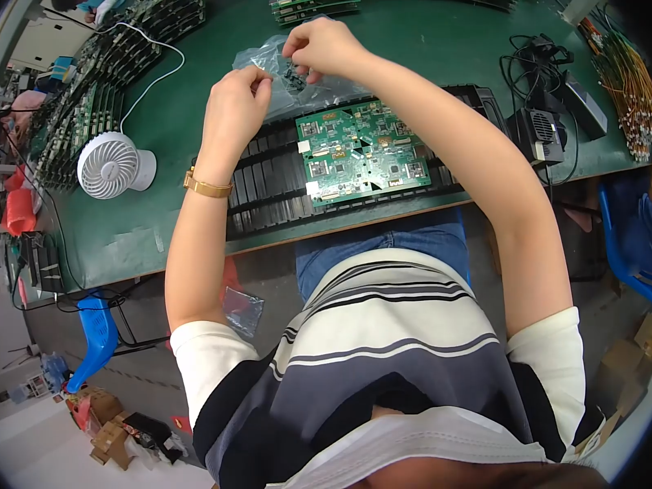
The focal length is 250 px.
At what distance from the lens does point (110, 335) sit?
80.9cm

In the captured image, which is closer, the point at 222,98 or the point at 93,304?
the point at 222,98

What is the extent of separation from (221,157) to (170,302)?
0.592 feet

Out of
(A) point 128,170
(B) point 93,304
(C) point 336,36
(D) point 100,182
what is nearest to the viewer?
(C) point 336,36

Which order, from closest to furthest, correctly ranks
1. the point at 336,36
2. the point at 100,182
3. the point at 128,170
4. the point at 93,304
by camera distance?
the point at 336,36, the point at 100,182, the point at 128,170, the point at 93,304

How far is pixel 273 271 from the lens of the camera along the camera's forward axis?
1151mm

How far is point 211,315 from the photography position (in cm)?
27.5

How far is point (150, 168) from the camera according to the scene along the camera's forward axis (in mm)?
349

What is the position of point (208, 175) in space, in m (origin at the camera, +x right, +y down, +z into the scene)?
(-0.111, -0.066, 0.214)

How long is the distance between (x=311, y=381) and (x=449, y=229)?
365 mm

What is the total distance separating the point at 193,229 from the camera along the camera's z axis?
9.08 inches

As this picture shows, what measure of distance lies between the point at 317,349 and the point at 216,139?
0.785 ft

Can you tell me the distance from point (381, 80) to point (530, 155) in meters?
0.231

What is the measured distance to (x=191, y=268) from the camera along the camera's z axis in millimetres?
242

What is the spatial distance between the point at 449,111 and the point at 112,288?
4.437 feet

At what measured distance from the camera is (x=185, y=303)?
9.81 inches

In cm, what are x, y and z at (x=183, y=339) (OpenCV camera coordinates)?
(-15.6, 10.7, 23.2)

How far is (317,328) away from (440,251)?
0.890 feet

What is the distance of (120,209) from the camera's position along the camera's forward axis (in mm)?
390

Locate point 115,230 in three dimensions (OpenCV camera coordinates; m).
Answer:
(-0.450, -0.030, 0.397)

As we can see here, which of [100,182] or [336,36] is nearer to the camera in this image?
[336,36]

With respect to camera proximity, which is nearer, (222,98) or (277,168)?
(222,98)

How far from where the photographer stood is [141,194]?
0.378 m
